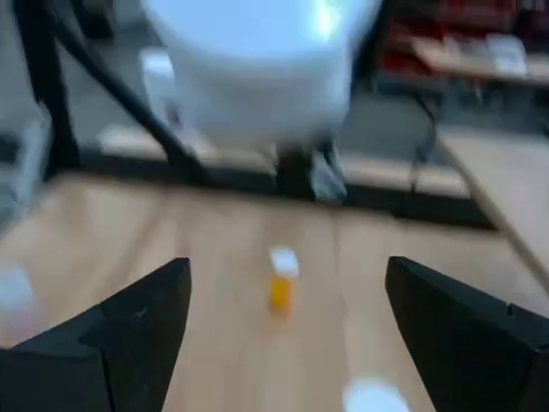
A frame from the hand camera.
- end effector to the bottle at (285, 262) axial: 23 centimetres
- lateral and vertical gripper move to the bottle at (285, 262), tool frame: right 2 centimetres and down 12 centimetres
